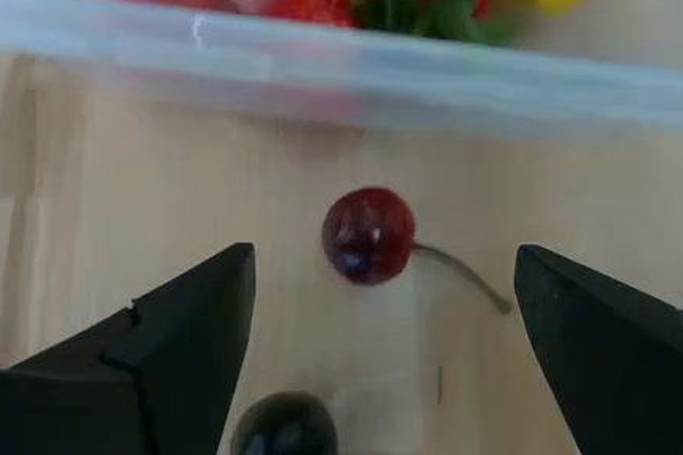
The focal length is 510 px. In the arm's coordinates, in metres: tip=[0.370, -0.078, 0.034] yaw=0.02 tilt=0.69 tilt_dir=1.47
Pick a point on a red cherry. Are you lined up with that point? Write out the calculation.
Red cherry: at (369, 235)
Spot straight below the gripper: (381, 273)
Error right in the image ≈ -0.003 m
Error up in the image ≈ 0.008 m
Image right, in the arm's axes = (cos(yaw), sin(yaw)) = (cos(0.02), sin(0.02)) = (1.000, 0.020)
Image up, in the arm's axes = (-sin(yaw), cos(yaw)) = (-0.020, 1.000)
Move = error right * image right + error up * image up = -0.003 * (1.000, 0.020) + 0.008 * (-0.020, 1.000) = (-0.003, 0.008) m
New position = tip + move = (0.370, -0.078) + (-0.003, 0.008) = (0.367, -0.070) m
Length of the move = sqrt((-0.003)^2 + 0.008^2) = 0.009 m
Lined up (within 0.02 m)? 0.009 < 0.02, so yes
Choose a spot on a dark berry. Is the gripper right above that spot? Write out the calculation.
Dark berry: at (285, 425)
Spot straight below the gripper: (381, 273)
Error right in the image ≈ -0.021 m
Error up in the image ≈ -0.033 m
Image right, in the arm's axes = (cos(yaw), sin(yaw)) = (cos(0.02), sin(0.02)) = (1.000, 0.020)
Image up, in the arm's axes = (-sin(yaw), cos(yaw)) = (-0.020, 1.000)
Move = error right * image right + error up * image up = -0.021 * (1.000, 0.020) + (-0.033) * (-0.020, 1.000) = (-0.020, -0.033) m
New position = tip + move = (0.370, -0.078) + (-0.020, -0.033) = (0.350, -0.111) m
Length of the move = sqrt((-0.020)^2 + (-0.033)^2) = 0.039 m
Lined up (within 0.02 m)? 0.039 >= 0.02, so no
